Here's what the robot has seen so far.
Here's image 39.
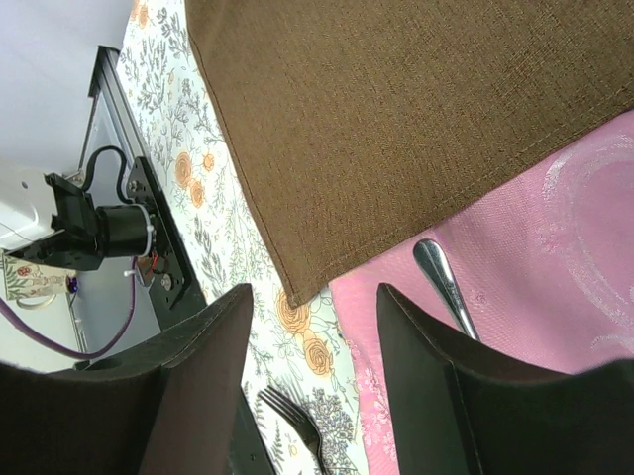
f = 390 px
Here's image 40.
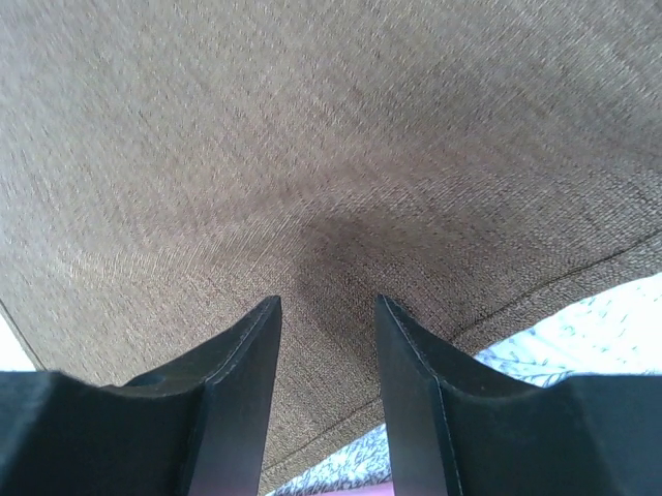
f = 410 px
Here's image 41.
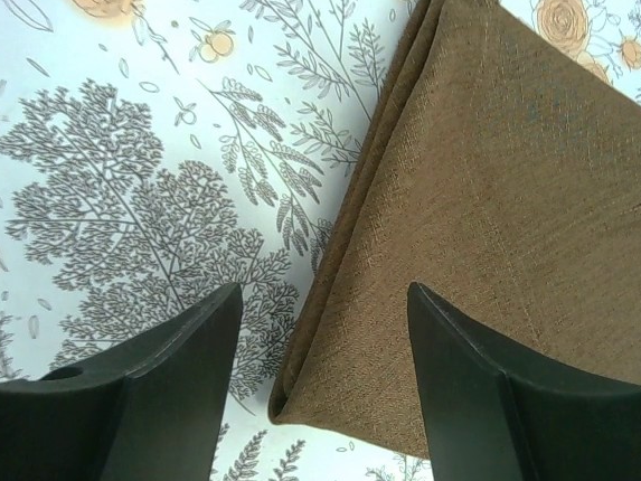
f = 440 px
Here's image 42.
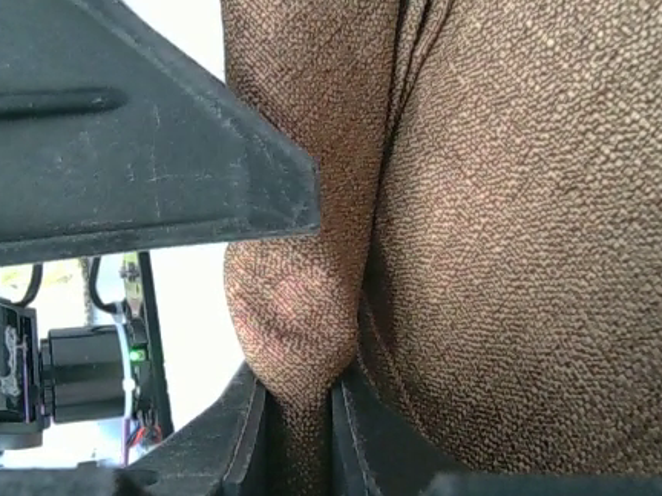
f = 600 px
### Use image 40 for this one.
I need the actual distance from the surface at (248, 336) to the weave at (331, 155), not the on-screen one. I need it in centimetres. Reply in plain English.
Looks like 7.6 centimeters.

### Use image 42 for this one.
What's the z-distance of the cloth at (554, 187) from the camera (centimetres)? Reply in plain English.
9.0 centimeters or so.

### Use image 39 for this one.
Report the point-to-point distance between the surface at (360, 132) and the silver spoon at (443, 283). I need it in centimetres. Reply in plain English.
Around 10.6 centimeters, point to point.

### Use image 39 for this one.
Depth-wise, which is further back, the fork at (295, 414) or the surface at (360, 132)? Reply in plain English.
The fork at (295, 414) is more distant.

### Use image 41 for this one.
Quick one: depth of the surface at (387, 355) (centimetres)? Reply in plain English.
20.4 centimeters.

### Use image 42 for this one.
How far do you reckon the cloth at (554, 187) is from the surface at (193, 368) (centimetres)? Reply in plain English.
Roughly 23.9 centimeters.

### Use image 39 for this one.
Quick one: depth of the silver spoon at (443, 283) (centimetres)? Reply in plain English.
20.6 centimeters.

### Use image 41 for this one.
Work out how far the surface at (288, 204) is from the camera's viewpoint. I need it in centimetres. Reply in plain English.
Depth: 20.6 centimeters.

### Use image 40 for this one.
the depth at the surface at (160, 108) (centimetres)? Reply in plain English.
17.8 centimeters.

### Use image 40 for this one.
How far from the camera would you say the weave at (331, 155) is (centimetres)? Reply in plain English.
That's 14.8 centimeters.

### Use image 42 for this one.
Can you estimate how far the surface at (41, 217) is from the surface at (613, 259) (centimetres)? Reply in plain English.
I get 8.5 centimeters.

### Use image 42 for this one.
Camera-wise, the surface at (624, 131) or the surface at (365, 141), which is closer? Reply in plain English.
The surface at (624, 131), it seems.

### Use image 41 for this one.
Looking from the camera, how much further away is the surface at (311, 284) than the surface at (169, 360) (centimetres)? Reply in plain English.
My estimate is 10.9 centimeters.

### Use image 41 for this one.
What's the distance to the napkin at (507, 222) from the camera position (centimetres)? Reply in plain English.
Close to 23.6 centimeters.

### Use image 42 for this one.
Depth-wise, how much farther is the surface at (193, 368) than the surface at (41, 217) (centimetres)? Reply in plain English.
Just about 20.1 centimeters.

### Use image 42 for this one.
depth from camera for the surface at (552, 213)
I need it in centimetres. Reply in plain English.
Its depth is about 9.0 centimeters.

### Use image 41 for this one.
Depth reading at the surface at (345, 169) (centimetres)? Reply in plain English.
21.3 centimeters.

